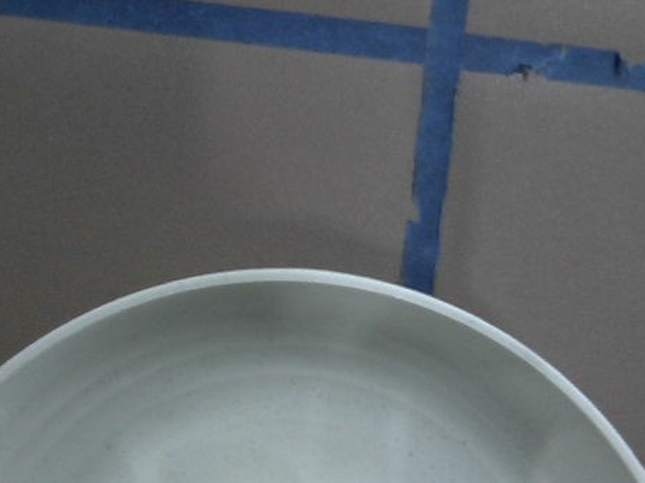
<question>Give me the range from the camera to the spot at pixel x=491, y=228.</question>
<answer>~0.182 meters.</answer>
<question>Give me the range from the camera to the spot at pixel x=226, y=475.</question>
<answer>~0.171 meters.</answer>
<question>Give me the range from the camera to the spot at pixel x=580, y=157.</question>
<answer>~0.184 meters.</answer>
